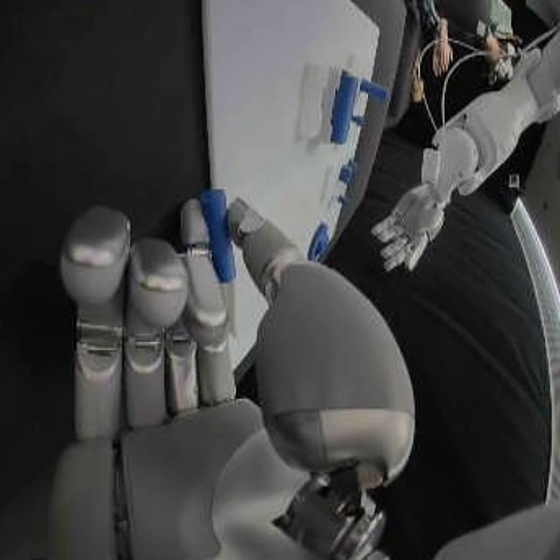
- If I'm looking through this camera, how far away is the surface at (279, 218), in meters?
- 0.236m
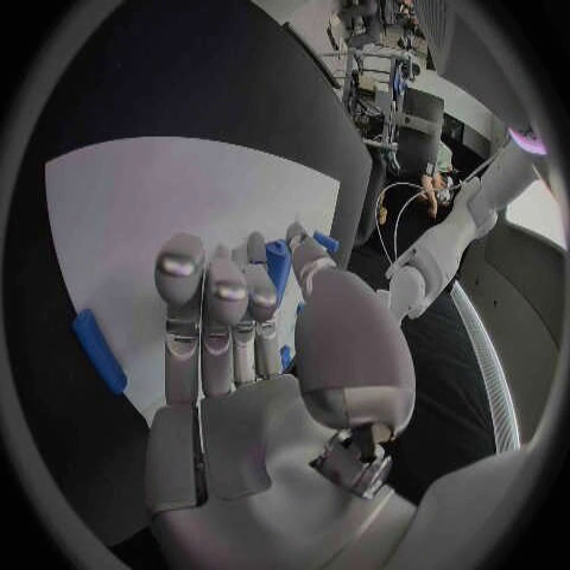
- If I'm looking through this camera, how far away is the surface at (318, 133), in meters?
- 0.185m
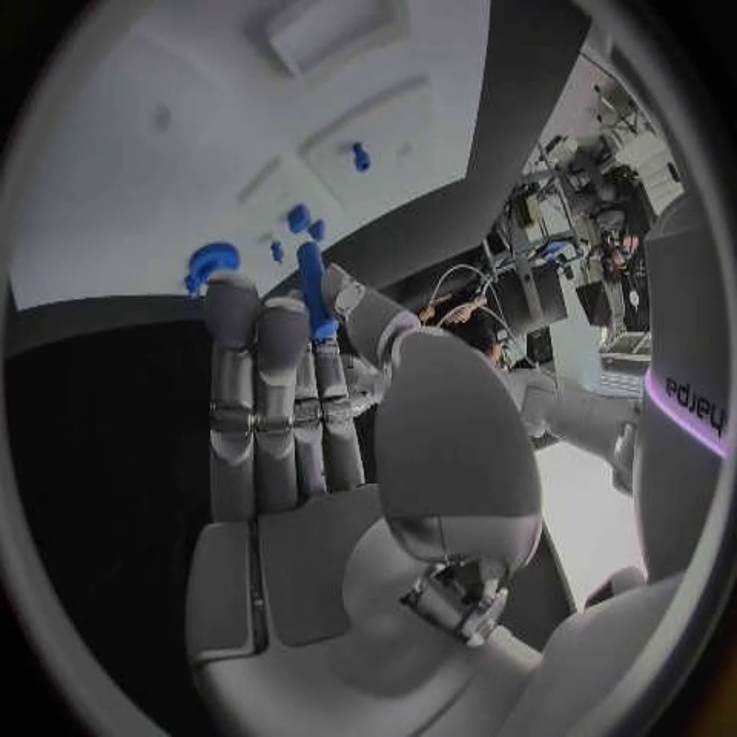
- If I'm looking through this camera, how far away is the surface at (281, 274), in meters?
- 0.320m
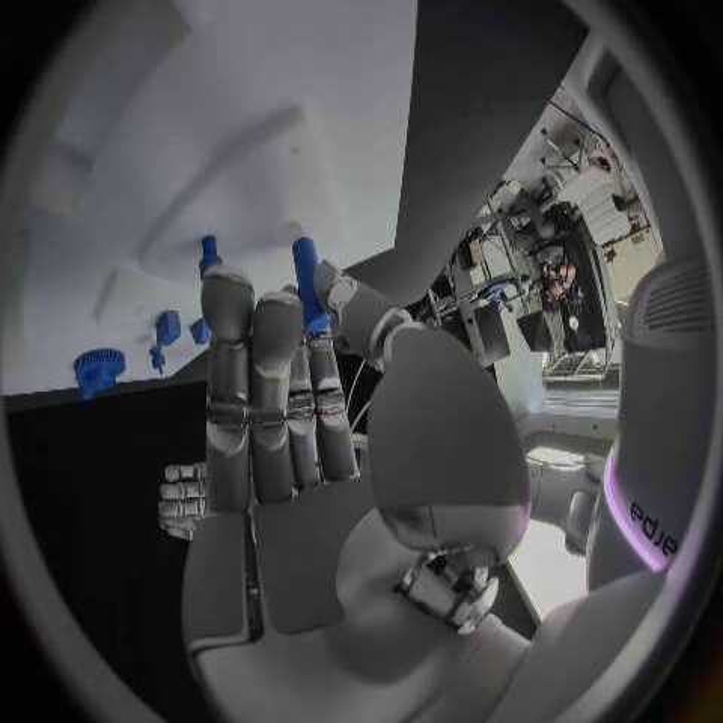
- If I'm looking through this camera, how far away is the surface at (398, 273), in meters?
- 0.306m
